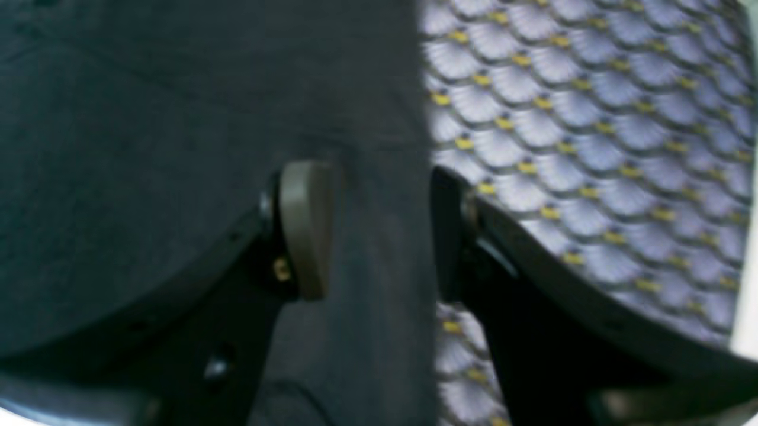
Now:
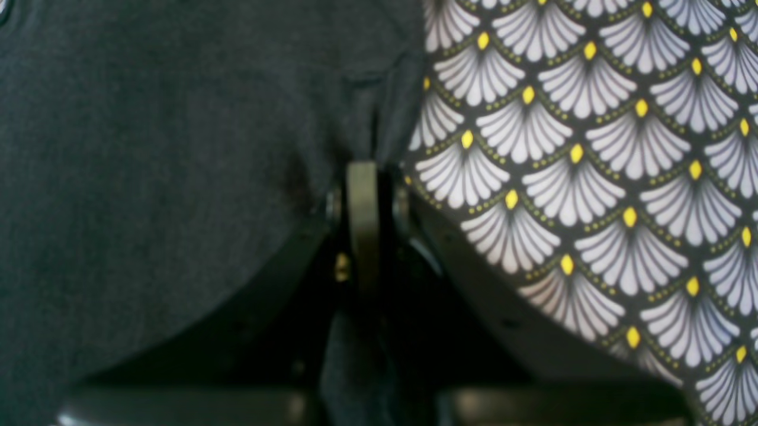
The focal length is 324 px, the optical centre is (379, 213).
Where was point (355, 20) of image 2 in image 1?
[375, 107]
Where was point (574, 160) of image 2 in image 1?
hidden
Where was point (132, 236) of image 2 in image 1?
[187, 232]
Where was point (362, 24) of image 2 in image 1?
[379, 111]
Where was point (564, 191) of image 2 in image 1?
hidden
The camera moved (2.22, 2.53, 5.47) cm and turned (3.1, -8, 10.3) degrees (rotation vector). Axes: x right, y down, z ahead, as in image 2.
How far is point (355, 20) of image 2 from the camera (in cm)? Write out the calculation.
In image 1: (375, 107)
Lens distortion: small
With the camera's turn undone = (375, 107) rotated by (-3.1, 8, -10.3) degrees = (403, 124)
Shift in y = 124 - 20 = 104 px
Pixels from centre = 124 - 213 = -89 px
Depth = (focal length * move down - pixels from centre * move ahead) / shift = (324 * 2.53 - (-89) * 5.47) / 104 = (819.72 - (-486.83)) / 104 = 1306.55 / 104 = 12.6 cm
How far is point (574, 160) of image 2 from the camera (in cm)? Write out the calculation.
In image 1: hidden, so can't triangulate
Depth: about 11.6 cm
